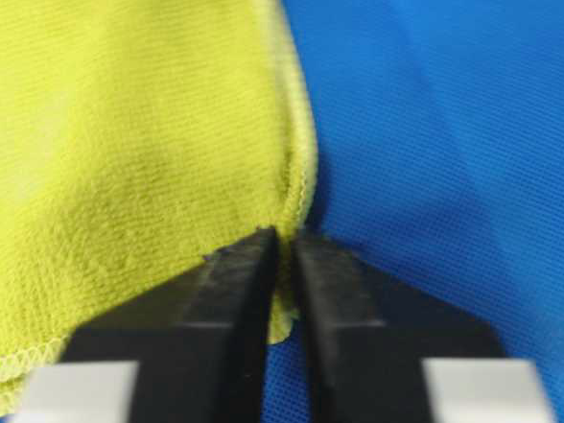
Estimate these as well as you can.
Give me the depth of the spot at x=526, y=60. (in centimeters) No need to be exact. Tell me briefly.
Close to 17 centimetres.
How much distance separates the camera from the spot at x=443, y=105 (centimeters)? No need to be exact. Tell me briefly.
That's 17 centimetres.
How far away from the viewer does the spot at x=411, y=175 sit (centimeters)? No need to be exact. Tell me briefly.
About 17 centimetres from the camera.
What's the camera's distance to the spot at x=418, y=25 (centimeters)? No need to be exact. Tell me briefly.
It's 18 centimetres away.
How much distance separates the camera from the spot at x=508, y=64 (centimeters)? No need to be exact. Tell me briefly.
Depth: 17 centimetres.
